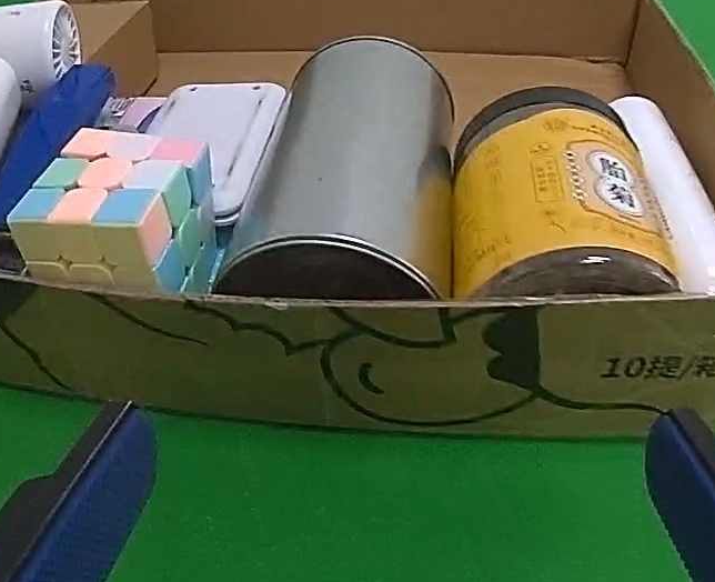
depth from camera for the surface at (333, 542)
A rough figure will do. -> about 22 centimetres
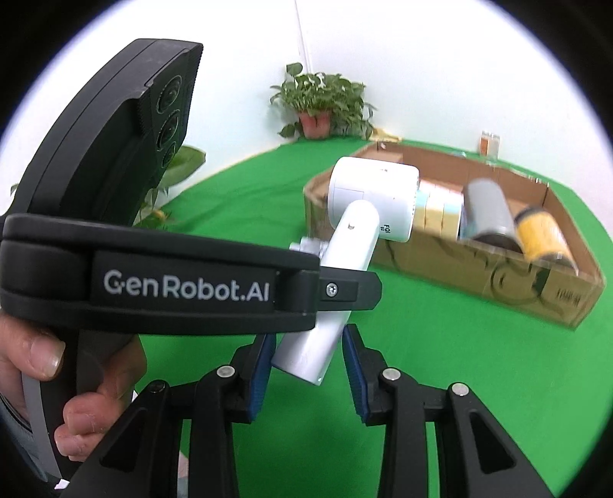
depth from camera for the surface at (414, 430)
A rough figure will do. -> about 4 centimetres
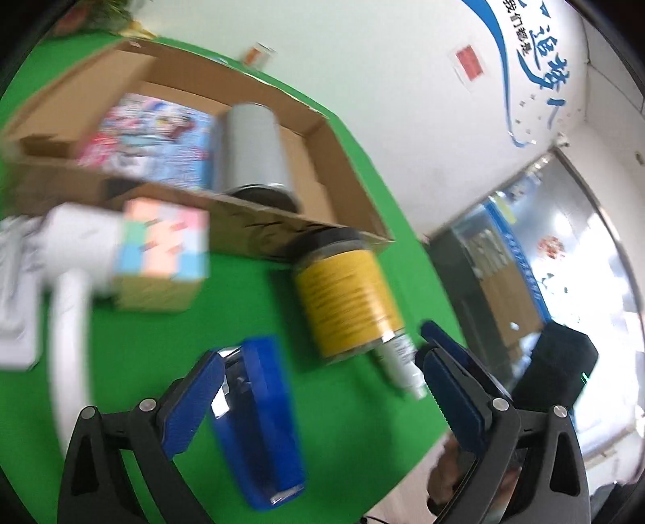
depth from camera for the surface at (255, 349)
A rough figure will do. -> about 17 centimetres
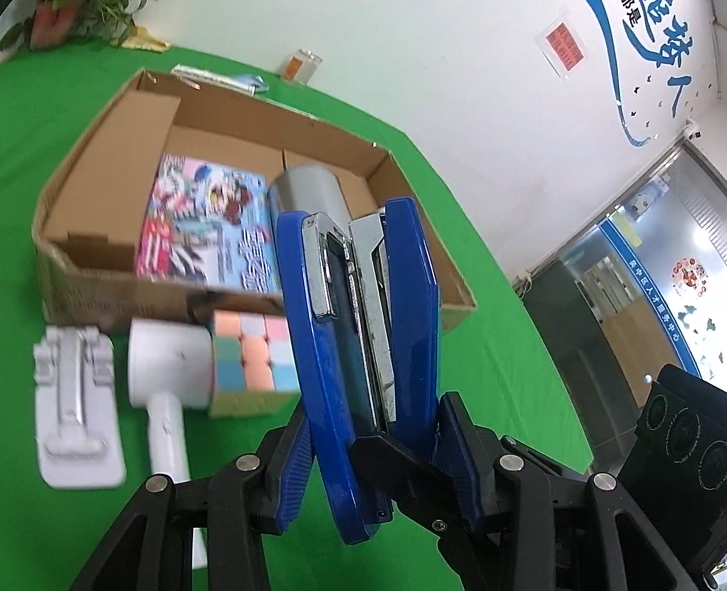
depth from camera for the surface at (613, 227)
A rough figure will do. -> about 206 centimetres
